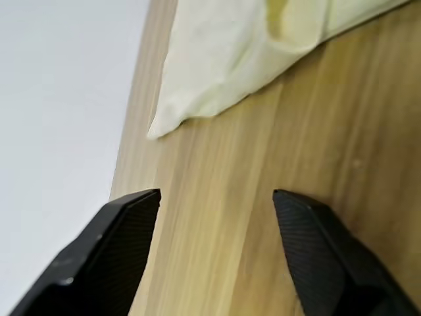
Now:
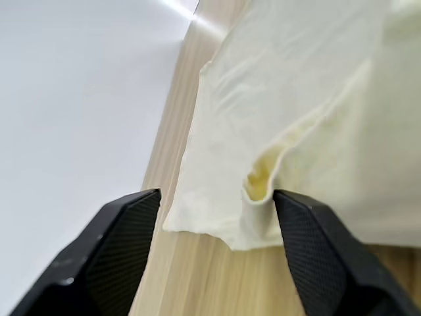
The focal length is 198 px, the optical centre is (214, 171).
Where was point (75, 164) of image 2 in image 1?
[50, 83]
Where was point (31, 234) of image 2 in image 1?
[15, 155]
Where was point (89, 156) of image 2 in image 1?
[64, 74]
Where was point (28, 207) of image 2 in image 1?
[7, 128]
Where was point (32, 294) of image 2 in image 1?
on the gripper
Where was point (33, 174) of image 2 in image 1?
[6, 92]
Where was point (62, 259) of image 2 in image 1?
on the gripper
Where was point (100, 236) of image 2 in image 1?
on the gripper
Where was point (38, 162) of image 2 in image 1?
[8, 78]
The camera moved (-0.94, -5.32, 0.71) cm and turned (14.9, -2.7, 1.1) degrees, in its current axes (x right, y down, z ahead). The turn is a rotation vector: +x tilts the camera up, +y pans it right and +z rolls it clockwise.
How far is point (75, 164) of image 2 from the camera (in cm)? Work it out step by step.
Same point in image 1: (50, 83)
Lens distortion: small
With the camera's turn undone = (50, 83) rotated by (-14.9, 2.7, -1.1) degrees = (75, 144)
Parallax in y = 144 − 164 = -20 px
Pixels from centre = 144 − 171 = -27 px
Depth = (focal length × move down − pixels from centre × move ahead) / parallax = (198 × (-5.32) − (-27) × 0.71) / (-20) = (-1053.36 − (-19.17)) / (-20) = -1034.19 / (-20) = 51.7 cm
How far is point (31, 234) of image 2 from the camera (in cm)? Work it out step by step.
Same point in image 1: (15, 155)
Lens distortion: small
With the camera's turn undone = (15, 155) rotated by (-14.9, 2.7, -1.1) degrees = (30, 210)
Parallax in y = 210 − 234 = -24 px
Pixels from centre = 210 − 171 = 39 px
Depth = (focal length × move down − pixels from centre × move ahead) / parallax = (198 × (-5.32) − 39 × 0.71) / (-24) = (-1053.36 − 27.69) / (-24) = -1081.05 / (-24) = 45.0 cm
